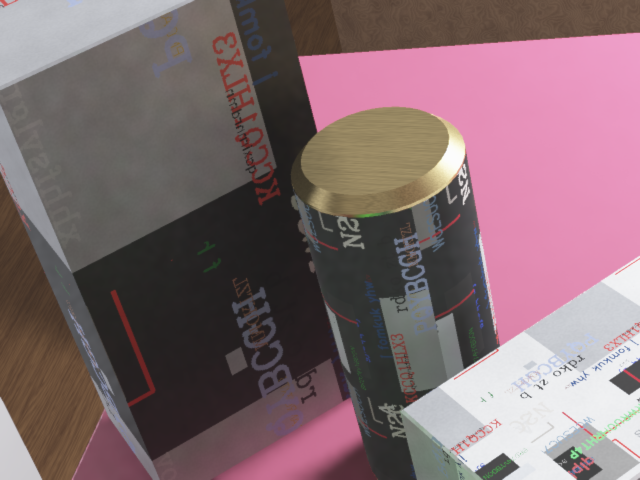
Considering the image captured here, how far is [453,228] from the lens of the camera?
0.386m

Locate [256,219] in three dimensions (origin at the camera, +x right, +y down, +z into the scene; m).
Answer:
(-0.021, -0.007, 0.440)

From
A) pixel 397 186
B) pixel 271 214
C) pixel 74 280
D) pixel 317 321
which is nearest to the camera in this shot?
pixel 397 186

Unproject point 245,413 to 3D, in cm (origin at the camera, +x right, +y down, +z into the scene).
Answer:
(-2.7, 6.3, 47.7)

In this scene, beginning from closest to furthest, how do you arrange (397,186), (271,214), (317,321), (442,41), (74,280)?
(397,186) < (74,280) < (271,214) < (317,321) < (442,41)

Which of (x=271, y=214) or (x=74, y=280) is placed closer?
(x=74, y=280)

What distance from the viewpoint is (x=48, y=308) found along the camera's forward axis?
7.113ft

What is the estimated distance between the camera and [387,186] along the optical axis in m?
0.374

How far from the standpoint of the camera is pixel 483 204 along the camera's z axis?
0.580 metres

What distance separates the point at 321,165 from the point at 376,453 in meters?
0.112

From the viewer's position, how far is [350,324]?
406 mm

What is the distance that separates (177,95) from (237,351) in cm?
10.4

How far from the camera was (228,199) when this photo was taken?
430 millimetres

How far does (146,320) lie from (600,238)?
208mm

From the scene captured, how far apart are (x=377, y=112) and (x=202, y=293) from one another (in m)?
0.089

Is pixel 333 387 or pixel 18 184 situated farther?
pixel 333 387

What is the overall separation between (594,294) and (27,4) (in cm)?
19.8

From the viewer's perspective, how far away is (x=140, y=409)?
45.1cm

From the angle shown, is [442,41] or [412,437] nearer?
[412,437]

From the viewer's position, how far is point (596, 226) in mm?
552

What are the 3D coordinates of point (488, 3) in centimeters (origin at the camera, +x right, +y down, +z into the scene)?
(17.0, -23.9, 132.5)

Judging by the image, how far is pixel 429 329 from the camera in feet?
1.313

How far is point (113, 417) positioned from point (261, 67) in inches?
6.56
